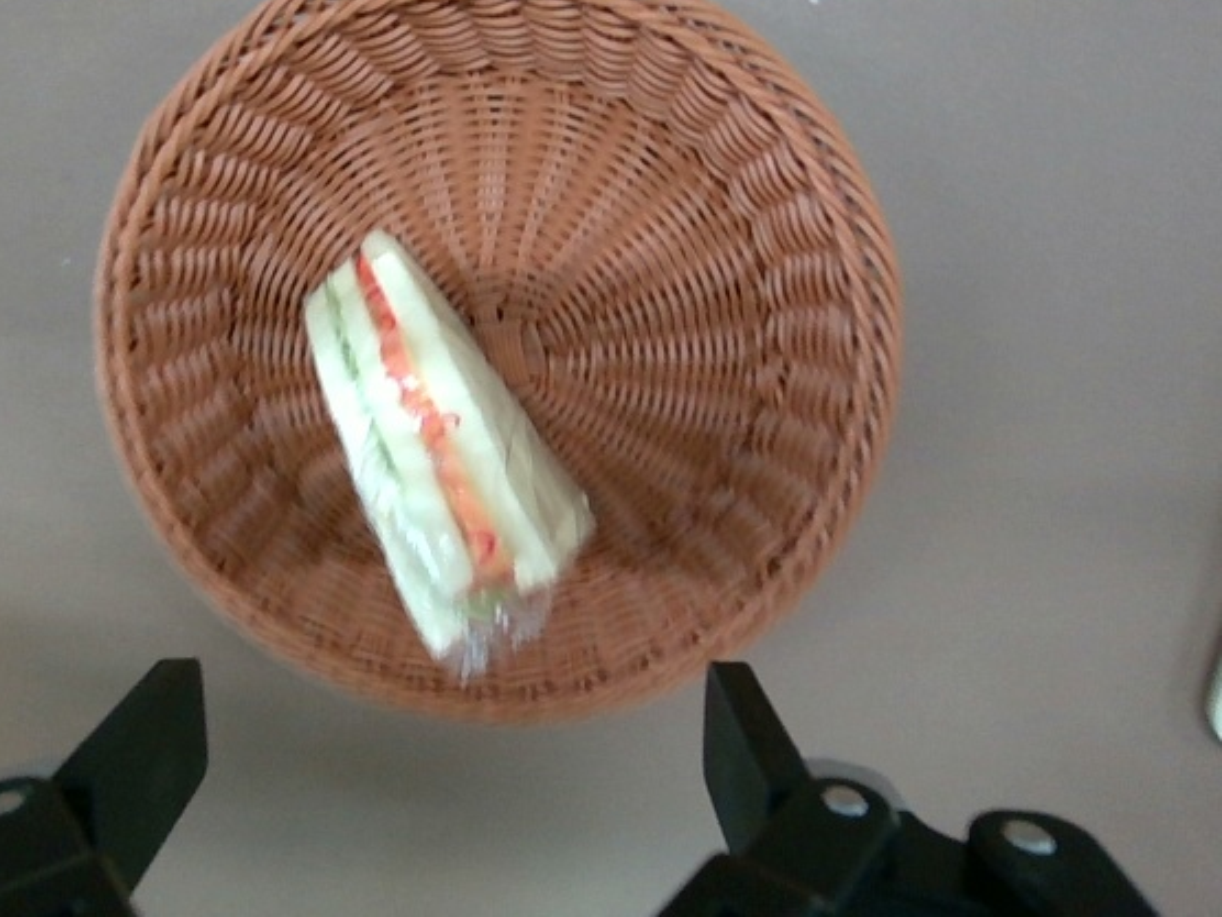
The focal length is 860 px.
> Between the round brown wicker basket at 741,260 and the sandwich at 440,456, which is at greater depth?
the round brown wicker basket
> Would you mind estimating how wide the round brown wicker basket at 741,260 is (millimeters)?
290 mm
